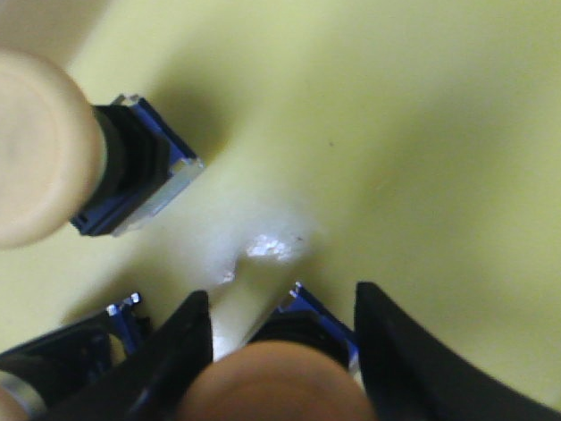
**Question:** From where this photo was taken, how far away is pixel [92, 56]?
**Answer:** 159mm.

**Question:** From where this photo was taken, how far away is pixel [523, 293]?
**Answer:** 147mm.

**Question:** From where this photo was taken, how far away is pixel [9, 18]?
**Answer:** 141mm.

